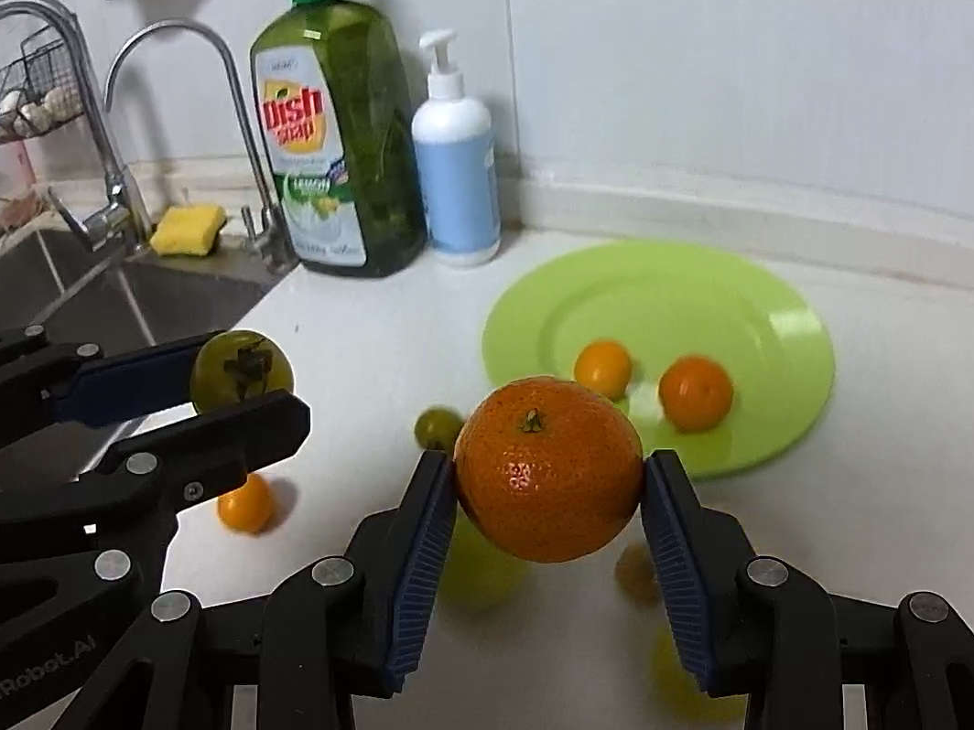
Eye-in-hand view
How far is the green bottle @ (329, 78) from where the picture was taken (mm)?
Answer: Around 345 millimetres.
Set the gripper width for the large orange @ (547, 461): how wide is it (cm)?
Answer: Around 3.9 centimetres.
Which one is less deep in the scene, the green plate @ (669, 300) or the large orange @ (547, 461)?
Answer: The large orange.
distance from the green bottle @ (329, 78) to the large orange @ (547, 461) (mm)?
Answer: Around 341 millimetres.
